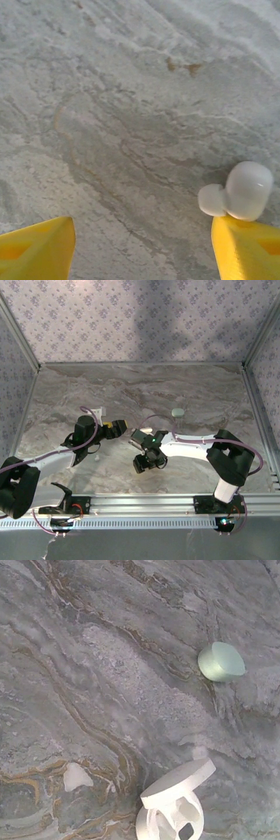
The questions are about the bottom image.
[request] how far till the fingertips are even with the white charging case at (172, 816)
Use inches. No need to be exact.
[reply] About 4 in
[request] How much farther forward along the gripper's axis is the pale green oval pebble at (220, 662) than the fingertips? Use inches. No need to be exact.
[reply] About 10 in
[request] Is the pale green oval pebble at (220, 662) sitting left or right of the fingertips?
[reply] Right
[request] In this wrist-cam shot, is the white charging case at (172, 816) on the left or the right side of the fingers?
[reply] Right
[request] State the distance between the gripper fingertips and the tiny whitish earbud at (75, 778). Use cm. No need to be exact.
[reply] About 13 cm
